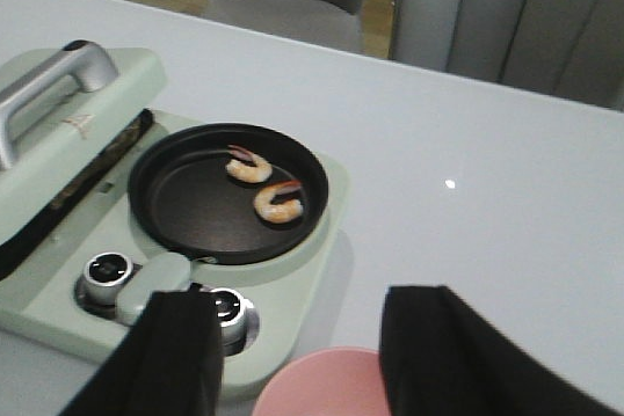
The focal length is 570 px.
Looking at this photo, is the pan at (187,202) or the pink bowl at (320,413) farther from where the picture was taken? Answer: pan
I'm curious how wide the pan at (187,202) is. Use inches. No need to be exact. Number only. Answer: 6
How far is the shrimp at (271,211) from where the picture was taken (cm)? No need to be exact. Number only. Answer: 47
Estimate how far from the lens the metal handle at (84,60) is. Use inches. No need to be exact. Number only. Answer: 17
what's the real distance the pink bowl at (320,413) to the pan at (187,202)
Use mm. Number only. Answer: 200
